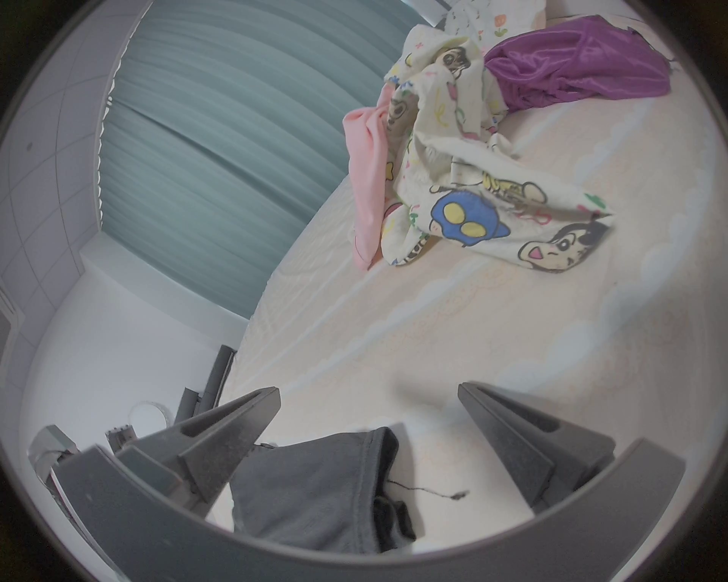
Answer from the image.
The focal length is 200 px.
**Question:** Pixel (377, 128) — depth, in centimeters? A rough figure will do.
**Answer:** ~13 cm

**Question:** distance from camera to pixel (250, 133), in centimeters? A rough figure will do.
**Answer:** ~100 cm

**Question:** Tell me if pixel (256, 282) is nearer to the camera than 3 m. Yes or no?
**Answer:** yes

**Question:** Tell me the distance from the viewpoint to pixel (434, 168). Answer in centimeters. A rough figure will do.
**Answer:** ~12 cm

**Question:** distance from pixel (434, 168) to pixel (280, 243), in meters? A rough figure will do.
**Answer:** ~1.75 m

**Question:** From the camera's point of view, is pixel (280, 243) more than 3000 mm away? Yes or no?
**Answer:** no

